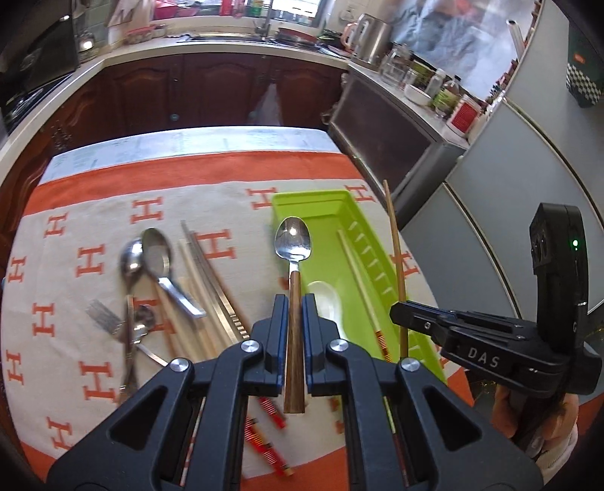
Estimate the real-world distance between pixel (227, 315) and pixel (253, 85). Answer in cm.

Approximately 96.2 cm

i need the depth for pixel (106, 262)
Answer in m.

Approximately 0.215 m

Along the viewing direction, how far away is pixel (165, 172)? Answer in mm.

Approximately 320 mm

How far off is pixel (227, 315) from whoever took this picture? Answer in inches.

Approximately 9.0 in

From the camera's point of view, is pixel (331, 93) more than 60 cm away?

Yes

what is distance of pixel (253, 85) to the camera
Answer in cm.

Approximately 83.5 cm

